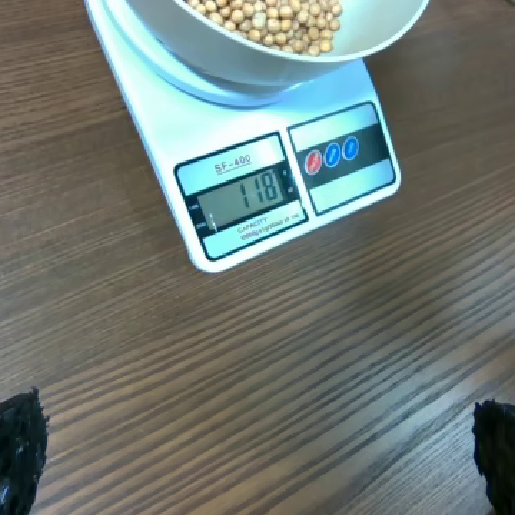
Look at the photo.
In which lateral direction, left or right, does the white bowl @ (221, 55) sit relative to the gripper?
Hmm, left.
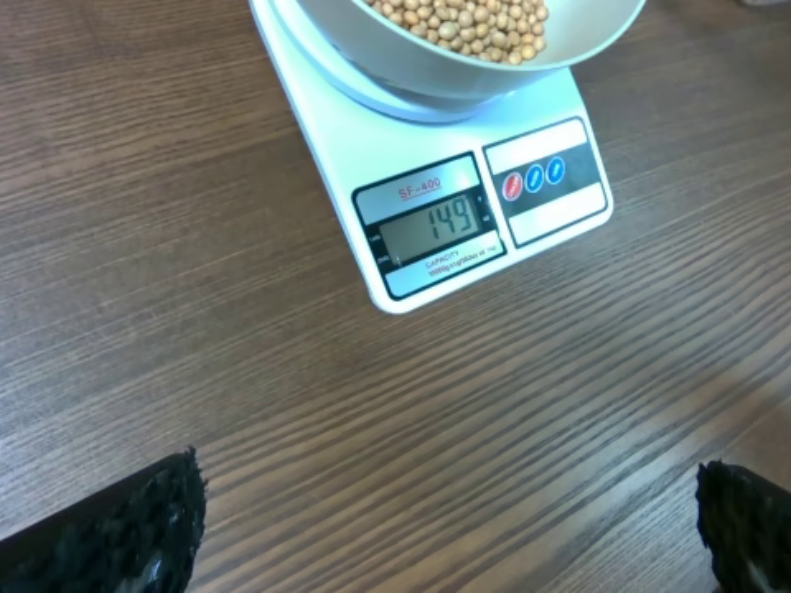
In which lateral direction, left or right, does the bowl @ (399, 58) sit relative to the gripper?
Hmm, left.
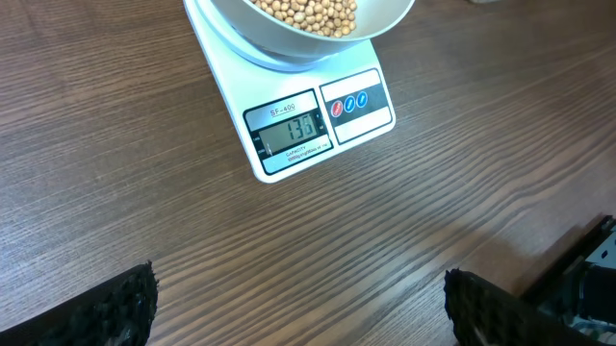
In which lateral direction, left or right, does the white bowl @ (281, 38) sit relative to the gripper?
Hmm, left.
